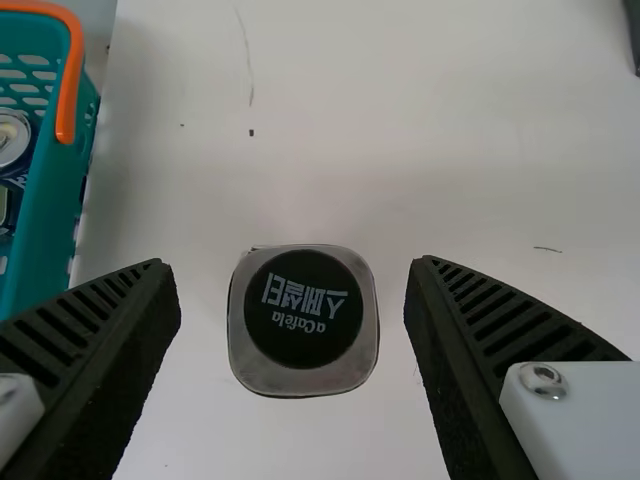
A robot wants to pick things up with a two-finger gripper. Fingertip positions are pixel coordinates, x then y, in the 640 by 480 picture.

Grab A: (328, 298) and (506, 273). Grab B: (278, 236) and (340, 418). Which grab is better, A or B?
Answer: B

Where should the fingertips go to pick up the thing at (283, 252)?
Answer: [[208, 333], [396, 317]]

